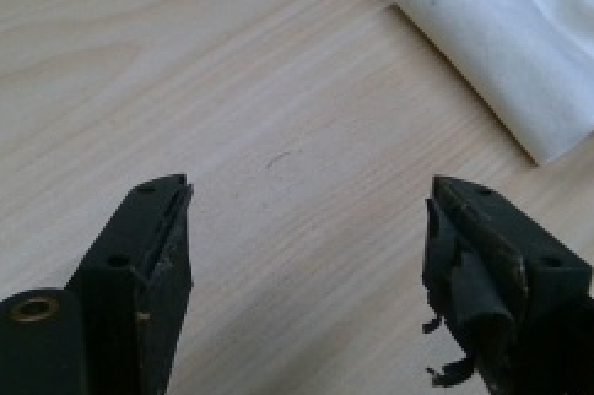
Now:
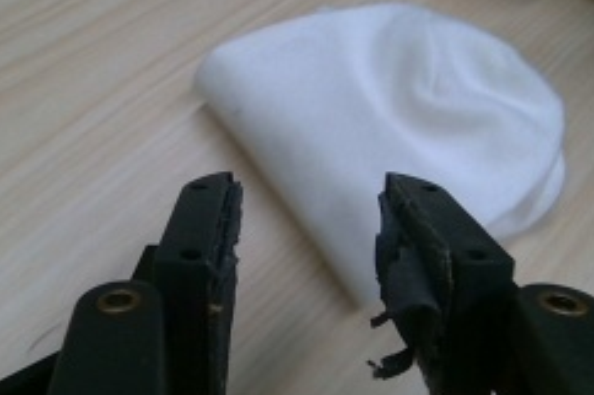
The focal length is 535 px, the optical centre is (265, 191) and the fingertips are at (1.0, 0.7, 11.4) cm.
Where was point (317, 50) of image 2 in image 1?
out of view
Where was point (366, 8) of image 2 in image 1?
out of view
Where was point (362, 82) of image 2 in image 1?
out of view
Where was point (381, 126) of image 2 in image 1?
[551, 26]
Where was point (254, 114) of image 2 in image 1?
[450, 2]
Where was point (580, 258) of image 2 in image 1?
out of view
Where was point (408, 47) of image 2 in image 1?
out of view
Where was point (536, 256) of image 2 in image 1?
out of view
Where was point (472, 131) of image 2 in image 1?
out of view
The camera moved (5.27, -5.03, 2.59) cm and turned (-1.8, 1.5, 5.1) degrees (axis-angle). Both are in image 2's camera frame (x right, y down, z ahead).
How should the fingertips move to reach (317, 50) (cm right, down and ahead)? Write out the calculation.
Match in image 1: out of view, so can't triangulate
Estimated depth: about 15.6 cm
Right of the camera = (x - centre x) * depth / focal length = (317 - 265) * 15.6 / 535 = 1.5 cm
Down from the camera = (y - centre y) * depth / focal length = (50 - 191) * 15.6 / 535 = -4.1 cm
From the fingertips = (right, down, depth) - fingertips = (1.5, -4.1, 15.6) - (1.0, 0.7, 11.4) = (0.5, -4.8, 4.2) cm
If I closed now, would that point be between the fingertips? no
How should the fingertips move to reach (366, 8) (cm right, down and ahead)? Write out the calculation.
Match in image 1: out of view, so can't triangulate
Estimated depth: about 16.8 cm
Right of the camera = (x - centre x) * depth / focal length = (366 - 265) * 16.8 / 535 = 3.2 cm
Down from the camera = (y - centre y) * depth / focal length = (8 - 191) * 16.8 / 535 = -5.7 cm
From the fingertips = (right, down, depth) - fingertips = (3.2, -5.7, 16.8) - (1.0, 0.7, 11.4) = (2.2, -6.4, 5.4) cm
If I closed now, would that point be between the fingertips? no
